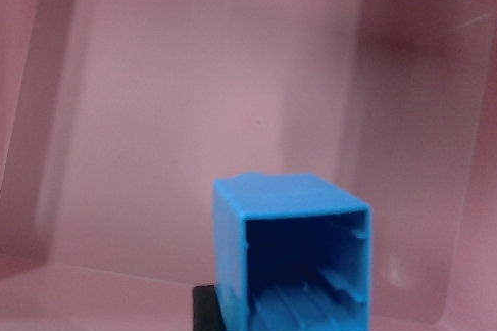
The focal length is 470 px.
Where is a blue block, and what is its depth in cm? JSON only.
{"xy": [292, 235], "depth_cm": 16.4}
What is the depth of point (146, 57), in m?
0.30
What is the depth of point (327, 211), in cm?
13.0
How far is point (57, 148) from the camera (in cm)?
29.6
